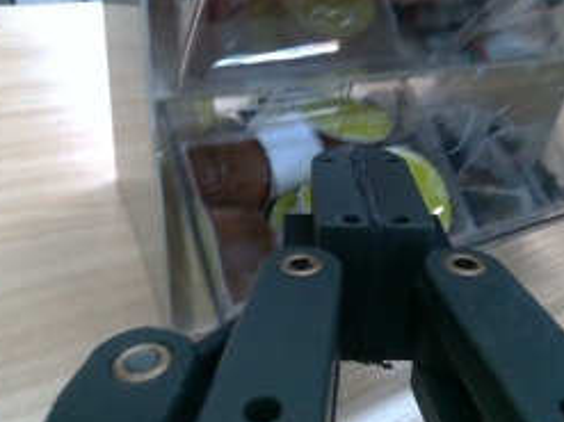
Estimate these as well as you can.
The actual distance between the point at <302, 311> and the point at <558, 288> is close to 0.326 m.
Of the point at <368, 334> and the point at <302, 311>, the one nearer the lens is the point at <302, 311>.
Measured from the camera, the point at <540, 420> is 0.047 m away.
By my estimate, the point at <457, 331> is 0.064 m from the camera.
Along the camera's viewing axis, the point at <558, 288> is 0.329 m out.
The distance between the lens and the point at <480, 181> is 0.266 m.
